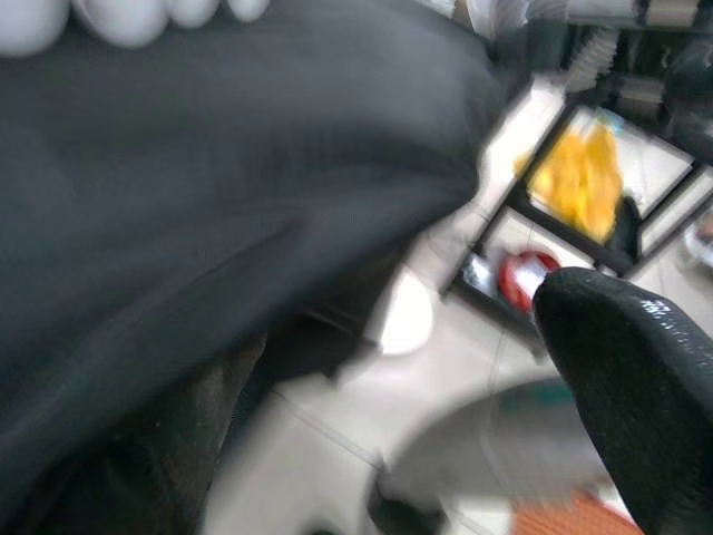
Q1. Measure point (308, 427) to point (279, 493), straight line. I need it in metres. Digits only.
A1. 0.13

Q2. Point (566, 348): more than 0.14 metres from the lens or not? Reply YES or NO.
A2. NO

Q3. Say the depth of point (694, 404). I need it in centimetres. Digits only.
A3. 6

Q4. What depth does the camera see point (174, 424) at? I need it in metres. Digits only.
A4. 0.07

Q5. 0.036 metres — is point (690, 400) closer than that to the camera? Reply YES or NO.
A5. NO

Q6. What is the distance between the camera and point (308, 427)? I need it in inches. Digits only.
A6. 35

